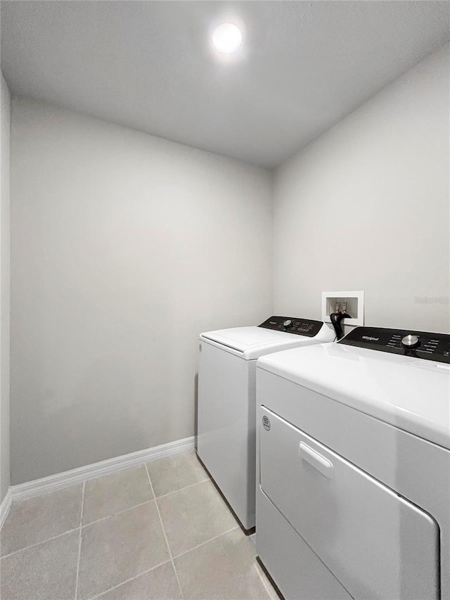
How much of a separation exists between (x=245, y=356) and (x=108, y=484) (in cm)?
120

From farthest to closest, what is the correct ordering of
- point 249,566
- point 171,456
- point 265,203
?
point 265,203 → point 171,456 → point 249,566

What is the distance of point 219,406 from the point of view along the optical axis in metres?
1.36

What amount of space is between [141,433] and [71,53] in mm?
2101

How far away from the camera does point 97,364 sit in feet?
5.03

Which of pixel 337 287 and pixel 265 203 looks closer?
pixel 337 287

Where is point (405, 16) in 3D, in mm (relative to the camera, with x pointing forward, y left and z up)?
(974, -713, 1120)

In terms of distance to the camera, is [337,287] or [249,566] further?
[337,287]

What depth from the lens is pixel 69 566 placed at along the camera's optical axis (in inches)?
40.1

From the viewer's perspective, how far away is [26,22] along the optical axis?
1.00m

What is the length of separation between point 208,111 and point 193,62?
0.32m

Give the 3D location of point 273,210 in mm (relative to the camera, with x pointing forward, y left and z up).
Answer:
(2180, -426, 790)

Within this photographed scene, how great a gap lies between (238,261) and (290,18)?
1.31 m

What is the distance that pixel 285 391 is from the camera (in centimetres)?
84

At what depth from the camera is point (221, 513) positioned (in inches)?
50.0

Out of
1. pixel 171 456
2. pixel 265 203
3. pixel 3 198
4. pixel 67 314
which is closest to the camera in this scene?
pixel 3 198

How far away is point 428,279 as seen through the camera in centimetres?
113

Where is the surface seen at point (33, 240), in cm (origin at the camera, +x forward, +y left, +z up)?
(137, 107, 33)

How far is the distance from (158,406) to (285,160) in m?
2.14

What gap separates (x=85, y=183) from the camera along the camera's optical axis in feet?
4.91

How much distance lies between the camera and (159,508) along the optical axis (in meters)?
1.30

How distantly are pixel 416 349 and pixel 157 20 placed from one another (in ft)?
5.53
